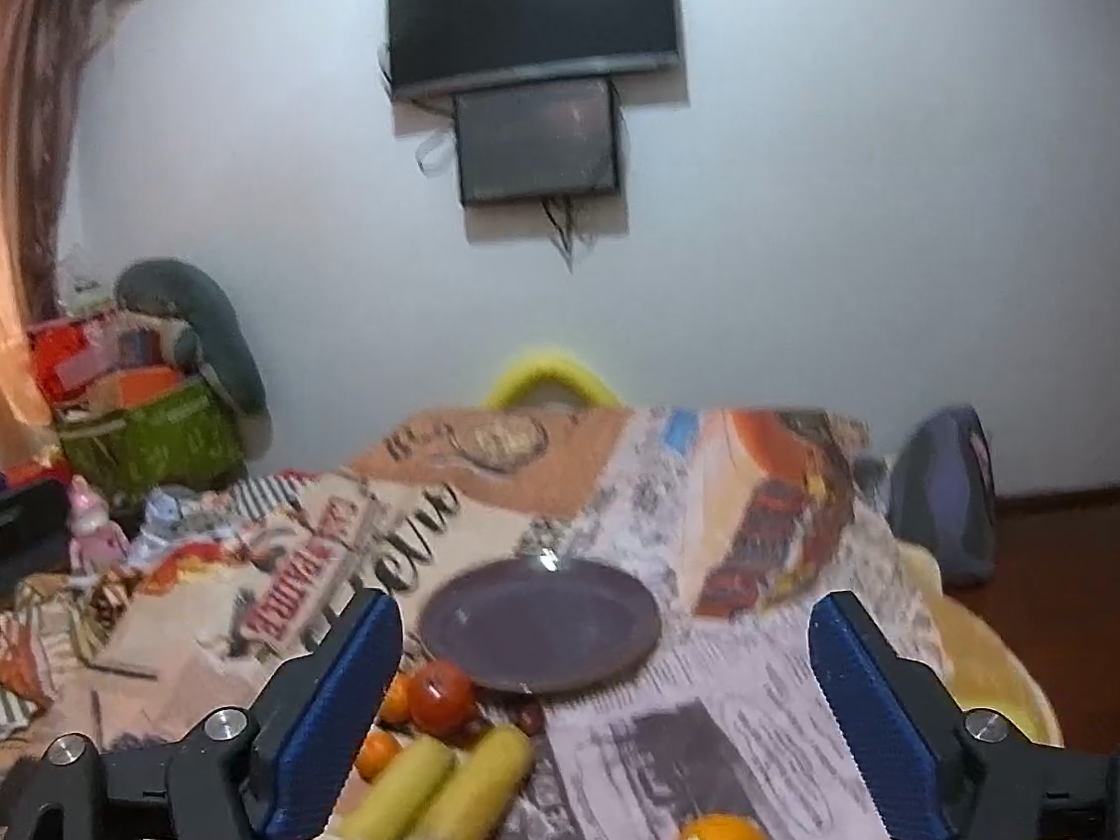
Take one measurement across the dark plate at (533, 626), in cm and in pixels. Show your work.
Physical size ≈ 19.1 cm
Opposite edges: (423, 640), (658, 609)
Size in the image = √((658 - 423)² + (640 - 609)²) = 237 px
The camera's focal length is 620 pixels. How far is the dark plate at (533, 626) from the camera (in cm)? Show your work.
Depth = focal length × physical size / size in the image = 620 × 19.1 / 237 = 50.0 cm
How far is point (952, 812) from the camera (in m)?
0.060
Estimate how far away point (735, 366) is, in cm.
156.3
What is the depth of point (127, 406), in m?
1.244
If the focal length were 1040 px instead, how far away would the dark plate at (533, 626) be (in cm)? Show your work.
Depth = focal length × physical size / size in the image = 1040 × 19.1 / 237 = 83.8 cm
